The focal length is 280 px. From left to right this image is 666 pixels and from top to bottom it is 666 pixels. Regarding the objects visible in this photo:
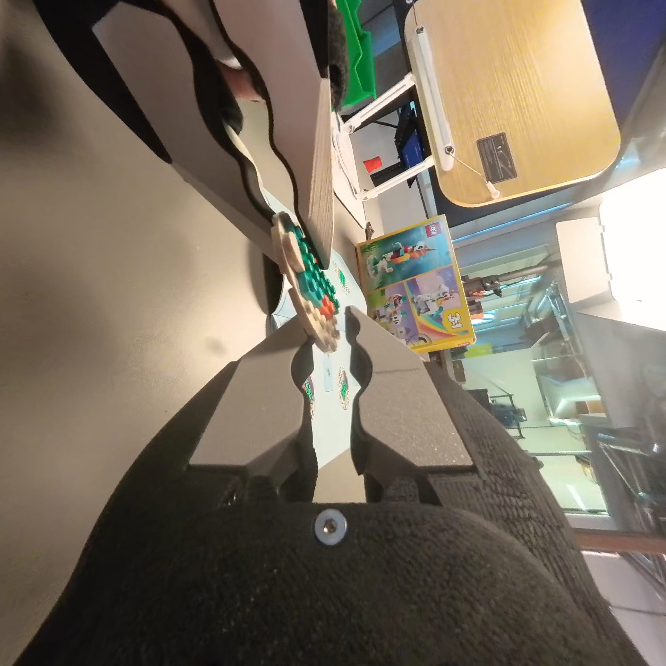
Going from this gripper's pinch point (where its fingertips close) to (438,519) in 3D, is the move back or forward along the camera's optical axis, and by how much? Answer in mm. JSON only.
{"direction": "back", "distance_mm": 102}

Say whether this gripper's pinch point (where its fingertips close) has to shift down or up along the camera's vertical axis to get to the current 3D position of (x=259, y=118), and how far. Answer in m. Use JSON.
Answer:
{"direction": "up", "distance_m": 0.192}

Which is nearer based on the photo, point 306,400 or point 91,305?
point 306,400

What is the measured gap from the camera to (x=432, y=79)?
0.397 meters

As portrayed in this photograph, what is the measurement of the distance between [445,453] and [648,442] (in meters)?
5.361

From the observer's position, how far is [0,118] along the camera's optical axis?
0.326 feet

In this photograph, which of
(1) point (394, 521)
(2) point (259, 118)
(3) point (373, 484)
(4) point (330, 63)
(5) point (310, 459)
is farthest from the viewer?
(3) point (373, 484)

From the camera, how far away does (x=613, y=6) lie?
1.025 meters

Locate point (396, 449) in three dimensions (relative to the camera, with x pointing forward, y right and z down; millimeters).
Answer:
(67, 15, 28)

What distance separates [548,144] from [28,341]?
57.1cm

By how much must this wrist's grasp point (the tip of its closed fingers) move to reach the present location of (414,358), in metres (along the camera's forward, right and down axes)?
(-0.056, 0.029, 0.022)

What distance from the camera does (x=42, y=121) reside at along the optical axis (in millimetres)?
110

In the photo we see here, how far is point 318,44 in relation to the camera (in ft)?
0.286

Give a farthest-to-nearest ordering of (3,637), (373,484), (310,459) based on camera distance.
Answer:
(373,484), (310,459), (3,637)

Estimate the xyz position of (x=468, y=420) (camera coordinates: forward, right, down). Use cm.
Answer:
(7.5, 3.6, 2.3)

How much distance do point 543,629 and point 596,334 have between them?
5492mm

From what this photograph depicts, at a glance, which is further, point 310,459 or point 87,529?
point 310,459

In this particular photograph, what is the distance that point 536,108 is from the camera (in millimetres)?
398

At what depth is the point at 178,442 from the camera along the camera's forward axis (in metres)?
0.069

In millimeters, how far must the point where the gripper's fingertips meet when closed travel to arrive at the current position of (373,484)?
241

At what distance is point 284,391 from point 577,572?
2.78 inches

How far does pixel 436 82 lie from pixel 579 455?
6.501 m

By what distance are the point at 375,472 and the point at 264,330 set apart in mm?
153

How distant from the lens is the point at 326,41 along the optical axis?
0.087 meters

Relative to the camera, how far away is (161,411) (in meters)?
0.128

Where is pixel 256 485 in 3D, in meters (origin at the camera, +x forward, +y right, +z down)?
(0.060, -0.016, 0.033)

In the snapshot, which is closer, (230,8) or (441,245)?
(230,8)
